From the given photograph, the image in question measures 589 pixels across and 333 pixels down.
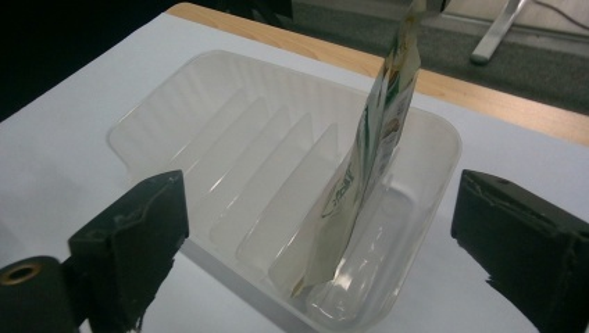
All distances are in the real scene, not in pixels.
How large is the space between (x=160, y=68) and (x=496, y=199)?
453 mm

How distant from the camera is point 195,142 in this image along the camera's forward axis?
0.826ft

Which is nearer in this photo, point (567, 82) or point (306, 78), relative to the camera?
point (306, 78)

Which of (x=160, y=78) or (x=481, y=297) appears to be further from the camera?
(x=160, y=78)

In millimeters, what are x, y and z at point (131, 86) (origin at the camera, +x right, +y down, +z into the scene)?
(-225, -110, 415)

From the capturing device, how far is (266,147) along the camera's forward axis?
253 mm

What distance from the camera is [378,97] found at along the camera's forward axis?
129 mm

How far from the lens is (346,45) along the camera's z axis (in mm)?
1358

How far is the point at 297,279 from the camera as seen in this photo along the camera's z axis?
0.641 feet

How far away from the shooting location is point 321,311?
22.1cm

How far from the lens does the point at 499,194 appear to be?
76mm

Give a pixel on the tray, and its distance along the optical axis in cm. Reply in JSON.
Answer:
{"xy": [159, 104], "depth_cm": 26.0}

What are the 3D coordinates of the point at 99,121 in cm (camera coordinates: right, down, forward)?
(-24.9, -5.7, 38.4)

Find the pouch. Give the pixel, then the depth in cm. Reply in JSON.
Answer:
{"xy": [368, 160], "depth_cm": 13.9}

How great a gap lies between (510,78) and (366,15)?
0.704m

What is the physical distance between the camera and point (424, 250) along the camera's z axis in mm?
235

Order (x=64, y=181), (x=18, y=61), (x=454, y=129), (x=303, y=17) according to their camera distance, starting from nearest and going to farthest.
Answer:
(x=454, y=129), (x=64, y=181), (x=18, y=61), (x=303, y=17)

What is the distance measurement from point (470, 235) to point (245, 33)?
0.466 metres

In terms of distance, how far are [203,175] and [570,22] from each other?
1697mm
